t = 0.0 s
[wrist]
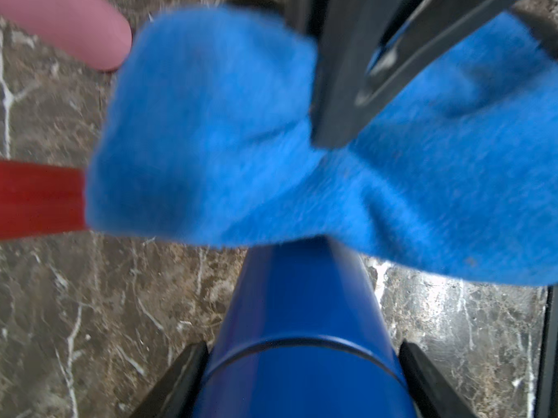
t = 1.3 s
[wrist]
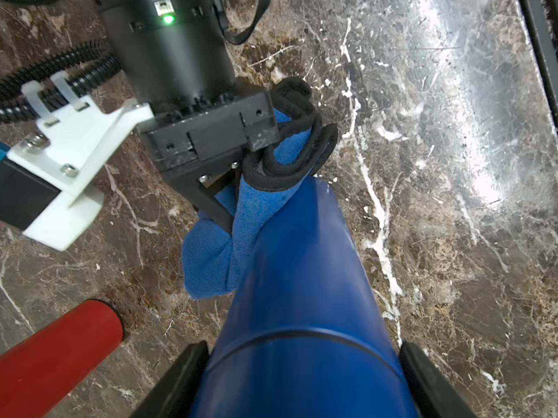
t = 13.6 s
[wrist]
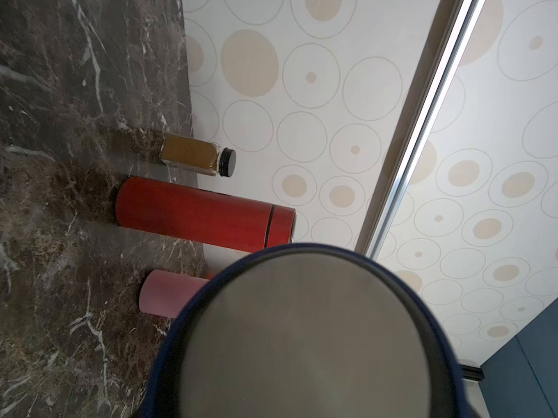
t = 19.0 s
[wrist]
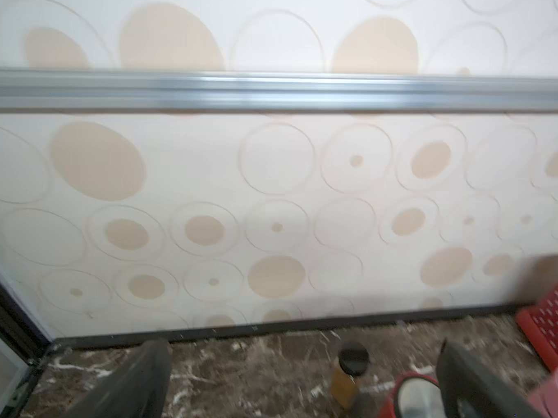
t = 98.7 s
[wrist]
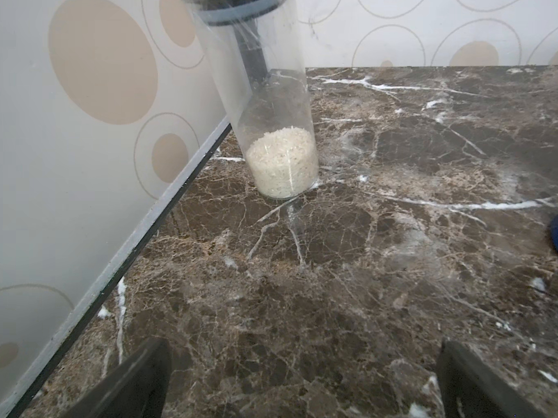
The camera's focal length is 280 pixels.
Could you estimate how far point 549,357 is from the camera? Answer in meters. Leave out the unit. 0.14
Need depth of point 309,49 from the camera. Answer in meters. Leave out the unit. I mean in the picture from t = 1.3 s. 0.23
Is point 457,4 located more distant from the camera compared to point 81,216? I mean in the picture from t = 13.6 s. yes
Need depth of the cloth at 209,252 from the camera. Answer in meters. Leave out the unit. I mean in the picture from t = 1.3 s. 0.21
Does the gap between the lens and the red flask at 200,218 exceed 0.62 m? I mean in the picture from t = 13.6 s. no
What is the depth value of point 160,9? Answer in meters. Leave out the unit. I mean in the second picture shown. 0.13
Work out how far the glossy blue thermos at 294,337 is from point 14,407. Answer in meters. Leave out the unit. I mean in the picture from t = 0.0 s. 0.47
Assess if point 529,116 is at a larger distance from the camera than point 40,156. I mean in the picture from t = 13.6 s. yes
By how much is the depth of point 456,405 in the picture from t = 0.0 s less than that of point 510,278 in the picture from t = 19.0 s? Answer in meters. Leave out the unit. 0.49
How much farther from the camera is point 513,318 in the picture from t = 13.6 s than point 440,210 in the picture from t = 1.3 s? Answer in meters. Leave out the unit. 0.50
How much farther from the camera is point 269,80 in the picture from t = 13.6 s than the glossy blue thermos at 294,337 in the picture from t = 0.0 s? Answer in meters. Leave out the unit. 0.43
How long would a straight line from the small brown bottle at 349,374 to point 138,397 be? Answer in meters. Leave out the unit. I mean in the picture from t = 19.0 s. 0.37
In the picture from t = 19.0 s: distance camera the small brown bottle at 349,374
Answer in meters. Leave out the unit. 0.38
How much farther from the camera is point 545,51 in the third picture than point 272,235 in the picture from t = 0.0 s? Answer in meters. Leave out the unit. 0.32
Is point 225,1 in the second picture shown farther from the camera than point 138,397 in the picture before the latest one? yes
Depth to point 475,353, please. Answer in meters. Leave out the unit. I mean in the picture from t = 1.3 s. 0.26
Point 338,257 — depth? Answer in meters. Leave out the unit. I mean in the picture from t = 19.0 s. 0.49
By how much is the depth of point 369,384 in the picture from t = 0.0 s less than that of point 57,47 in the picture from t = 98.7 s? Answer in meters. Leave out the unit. 0.17
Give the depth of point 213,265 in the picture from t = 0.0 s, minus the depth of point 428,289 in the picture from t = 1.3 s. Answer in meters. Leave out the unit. 0.06
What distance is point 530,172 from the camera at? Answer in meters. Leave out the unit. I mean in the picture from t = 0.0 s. 0.07
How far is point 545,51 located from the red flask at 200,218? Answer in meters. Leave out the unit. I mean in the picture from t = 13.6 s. 0.57
